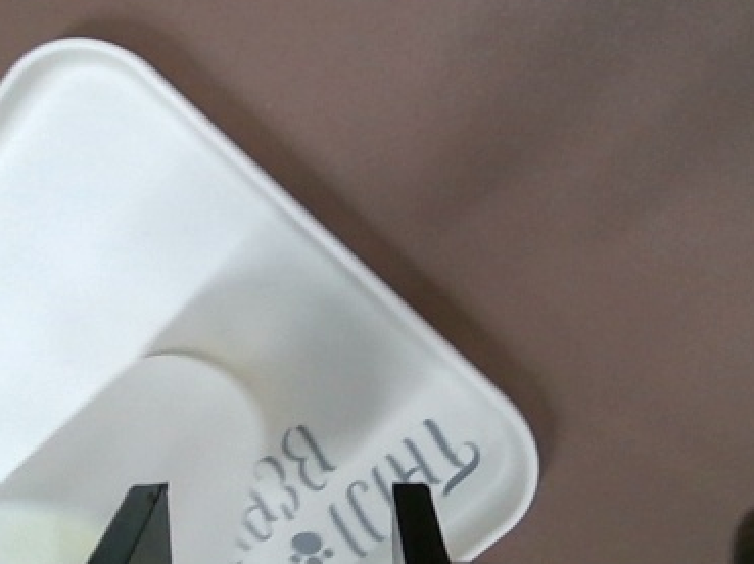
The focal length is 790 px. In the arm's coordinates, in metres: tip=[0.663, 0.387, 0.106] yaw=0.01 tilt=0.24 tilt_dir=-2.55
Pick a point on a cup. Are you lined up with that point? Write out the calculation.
Cup: at (180, 424)
Going straight down, the gripper lands at: (356, 340)
Error right in the image: about -0.049 m
Error up in the image: about -0.018 m
Image right, in the arm's axes = (cos(yaw), sin(yaw)) = (cos(0.01), sin(0.01)) = (1.000, 0.010)
Image up, in the arm's axes = (-sin(yaw), cos(yaw)) = (-0.010, 1.000)
Move = error right * image right + error up * image up = -0.049 * (1.000, 0.010) + (-0.018) * (-0.010, 1.000) = (-0.049, -0.018) m
Goal = tip + move = (0.663, 0.387) + (-0.049, -0.018) = (0.614, 0.369) m
Distance to move = sqrt((-0.049)^2 + (-0.018)^2) = 0.052 m
Lined up (within 0.02 m)? 0.052 >= 0.02, so no
